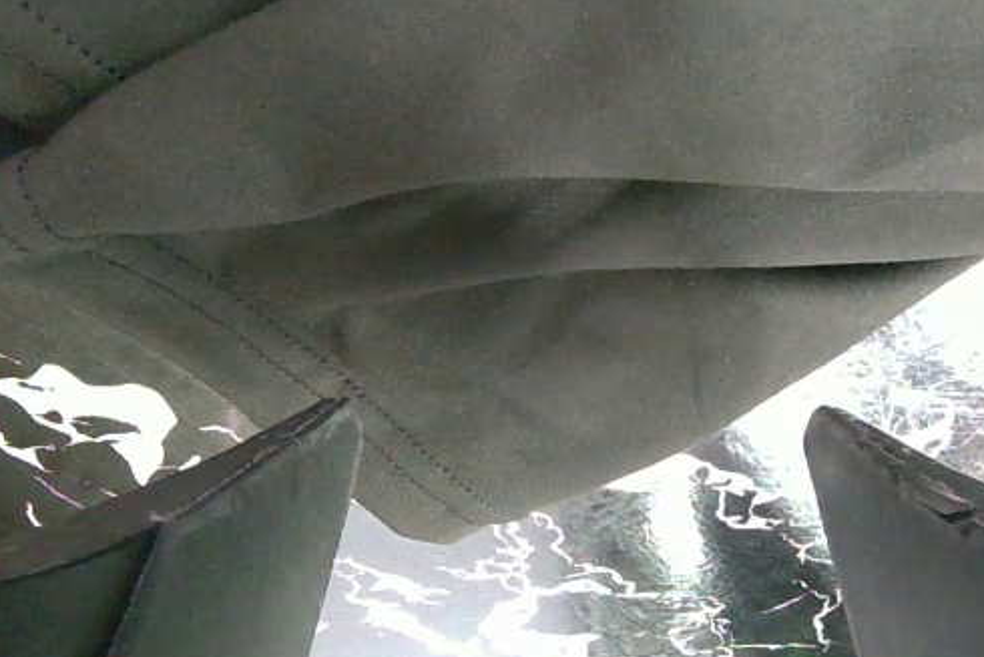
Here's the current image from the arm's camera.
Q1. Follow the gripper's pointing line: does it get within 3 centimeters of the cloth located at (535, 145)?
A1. no

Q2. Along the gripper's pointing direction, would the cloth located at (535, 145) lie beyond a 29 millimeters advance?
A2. no

